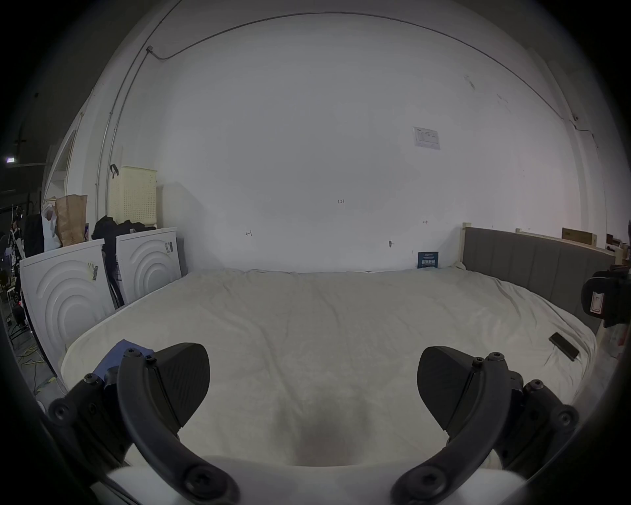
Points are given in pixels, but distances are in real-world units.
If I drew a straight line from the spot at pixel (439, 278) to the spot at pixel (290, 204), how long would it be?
approx. 103.2 cm

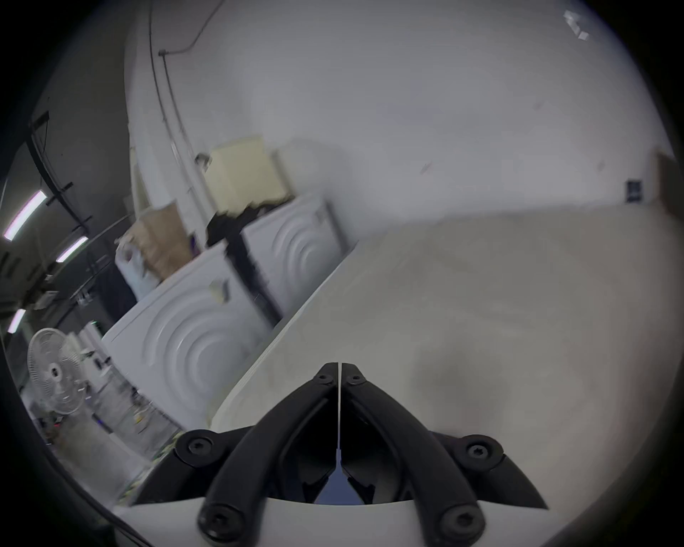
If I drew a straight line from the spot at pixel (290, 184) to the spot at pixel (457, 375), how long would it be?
approx. 143.2 cm

